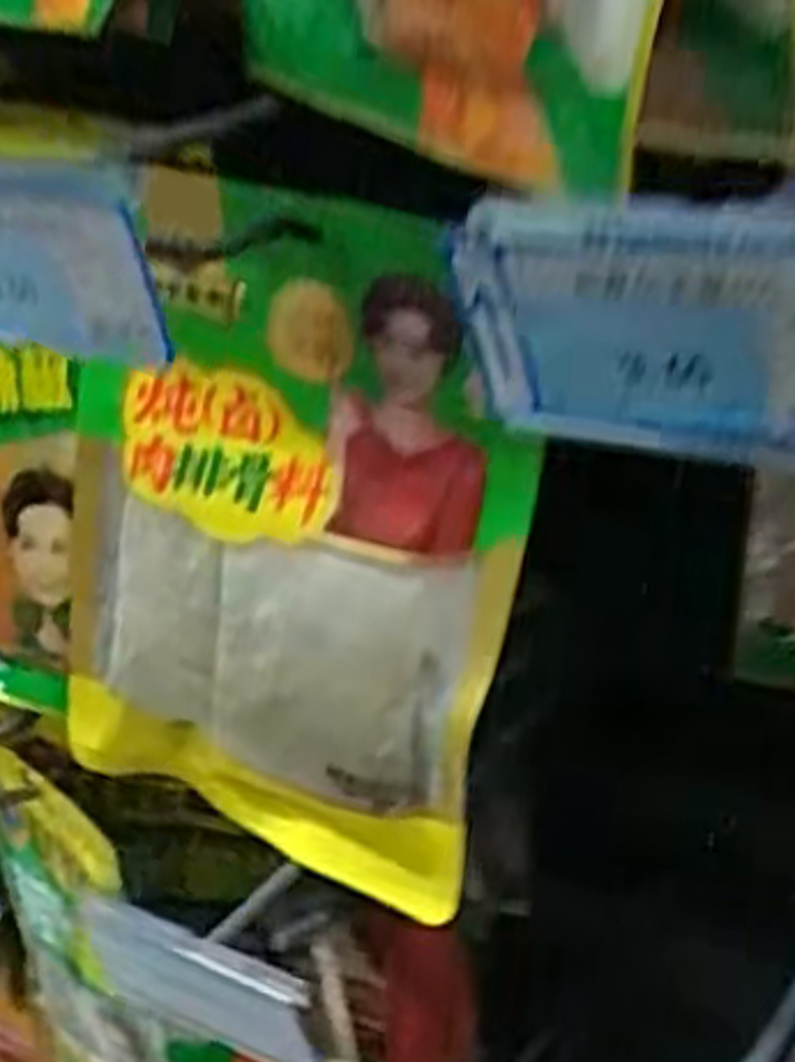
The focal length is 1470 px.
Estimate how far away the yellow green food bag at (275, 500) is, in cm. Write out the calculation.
Edges: (304, 193), (309, 870)
Physical span ≈ 20.4 cm
Span in pixels = √((309 - 304)² + (870 - 193)²) = 677 px
Depth = focal length × physical span / span in pixels = 1470 × 20.4 / 677 = 44.3 cm
